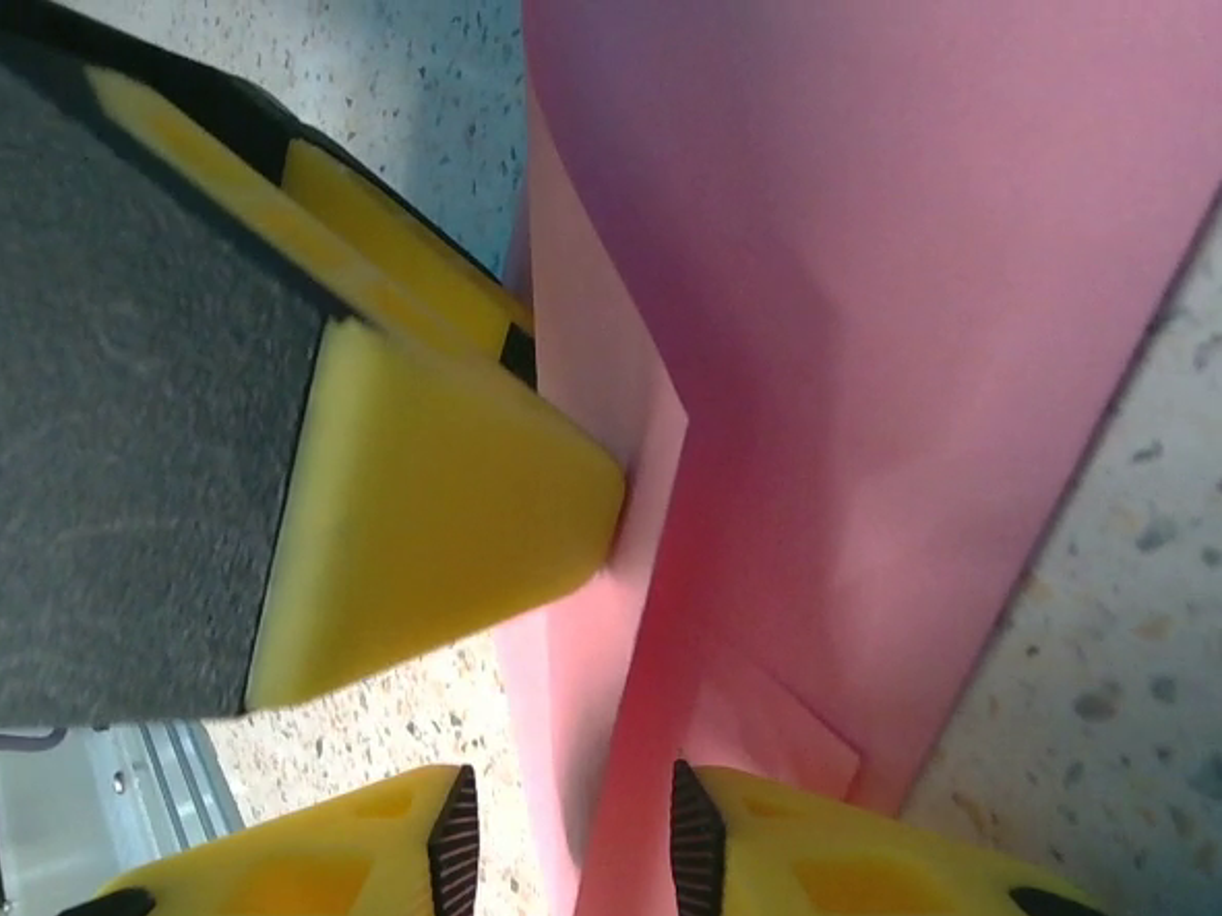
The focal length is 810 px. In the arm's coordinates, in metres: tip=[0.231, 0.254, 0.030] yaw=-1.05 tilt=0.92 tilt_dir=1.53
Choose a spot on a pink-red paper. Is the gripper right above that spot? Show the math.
Pink-red paper: at (861, 247)
Where the gripper would land: (707, 757)
Gap right in the image ≈ 0.022 m
Gap up in the image ≈ 0.063 m
Image right, in the arm's axes = (cos(yaw), sin(yaw)) = (cos(-1.05), sin(-1.05)) = (0.498, -0.867)
Image up, in the arm's axes = (-sin(yaw), cos(yaw)) = (0.867, 0.498)
Move = gap right * image right + gap up * image up = 0.022 * (0.498, -0.867) + 0.063 * (0.867, 0.498) = (0.066, 0.012) m
Goal = tip + move = (0.231, 0.254) + (0.066, 0.012) = (0.297, 0.266) m
Distance to move = sqrt(0.066^2 + 0.012^2) = 0.067 m
Lined up (within 0.02 m)? 0.067 >= 0.02, so no
